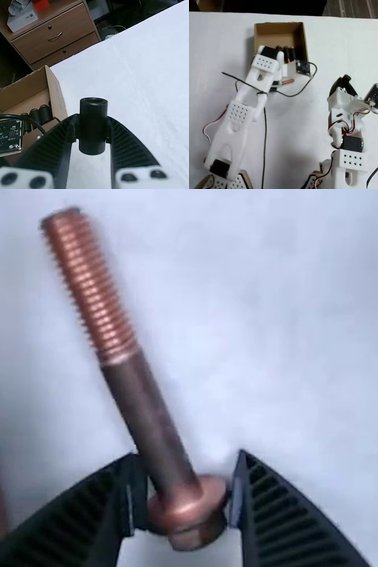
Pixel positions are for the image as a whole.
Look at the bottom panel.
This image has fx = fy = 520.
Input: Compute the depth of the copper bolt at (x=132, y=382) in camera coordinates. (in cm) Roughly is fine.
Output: 12 centimetres
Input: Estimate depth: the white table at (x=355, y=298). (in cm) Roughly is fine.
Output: 12 centimetres
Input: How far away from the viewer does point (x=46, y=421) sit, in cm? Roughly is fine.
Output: 13 centimetres
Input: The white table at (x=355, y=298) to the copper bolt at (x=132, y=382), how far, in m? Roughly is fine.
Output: 0.05 metres
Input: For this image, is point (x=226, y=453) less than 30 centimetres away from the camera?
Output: yes
